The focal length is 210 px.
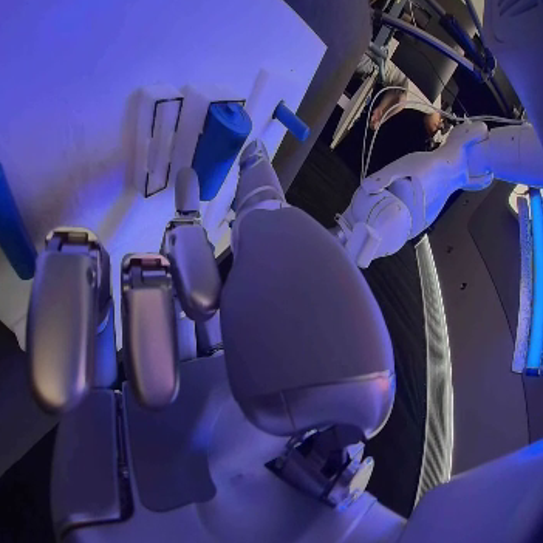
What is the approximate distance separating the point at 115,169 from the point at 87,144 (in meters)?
0.02

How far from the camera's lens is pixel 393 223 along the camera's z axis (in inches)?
11.87

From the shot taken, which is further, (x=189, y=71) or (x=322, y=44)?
(x=322, y=44)

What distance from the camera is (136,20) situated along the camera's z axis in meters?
0.04

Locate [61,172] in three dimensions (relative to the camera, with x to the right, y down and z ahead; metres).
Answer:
(-0.093, -0.033, 0.056)

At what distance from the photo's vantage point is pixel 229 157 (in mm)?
123

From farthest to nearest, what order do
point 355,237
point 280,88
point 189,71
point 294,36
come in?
point 355,237, point 280,88, point 294,36, point 189,71

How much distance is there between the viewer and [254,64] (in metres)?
0.13

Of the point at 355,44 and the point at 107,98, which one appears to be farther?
the point at 355,44

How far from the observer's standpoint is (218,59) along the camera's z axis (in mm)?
98

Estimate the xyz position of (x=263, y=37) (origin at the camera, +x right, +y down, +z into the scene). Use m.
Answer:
(0.002, -0.139, 0.116)

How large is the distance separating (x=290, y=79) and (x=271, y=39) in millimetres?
78

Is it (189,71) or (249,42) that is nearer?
(189,71)

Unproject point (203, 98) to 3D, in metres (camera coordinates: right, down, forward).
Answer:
(-0.035, -0.075, 0.092)

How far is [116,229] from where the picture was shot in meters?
0.12

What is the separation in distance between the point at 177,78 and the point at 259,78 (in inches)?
3.55

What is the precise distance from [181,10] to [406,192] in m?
0.37

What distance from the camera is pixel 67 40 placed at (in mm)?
28

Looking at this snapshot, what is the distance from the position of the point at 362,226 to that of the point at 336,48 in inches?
9.55

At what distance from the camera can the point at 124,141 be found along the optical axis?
3.16 inches

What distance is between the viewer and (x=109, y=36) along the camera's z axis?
0.04 m

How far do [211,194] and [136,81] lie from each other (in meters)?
0.09

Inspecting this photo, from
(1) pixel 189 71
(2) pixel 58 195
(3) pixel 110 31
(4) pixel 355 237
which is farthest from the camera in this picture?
(4) pixel 355 237
